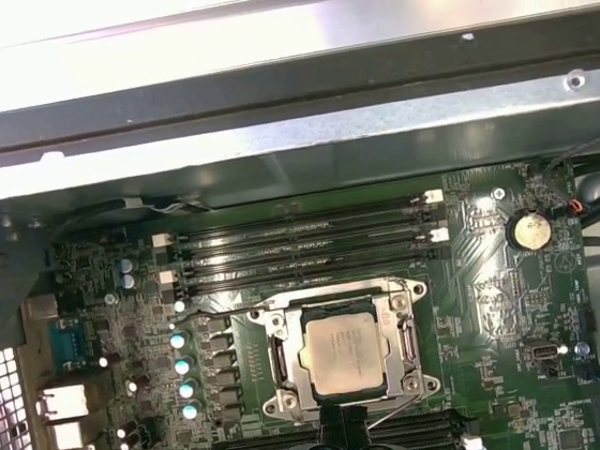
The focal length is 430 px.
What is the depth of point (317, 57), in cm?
9.1
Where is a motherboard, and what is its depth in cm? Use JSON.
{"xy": [422, 299], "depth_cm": 24.2}
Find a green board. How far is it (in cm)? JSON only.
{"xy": [499, 301], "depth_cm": 24.1}
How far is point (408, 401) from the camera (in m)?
0.242
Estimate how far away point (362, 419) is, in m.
0.144
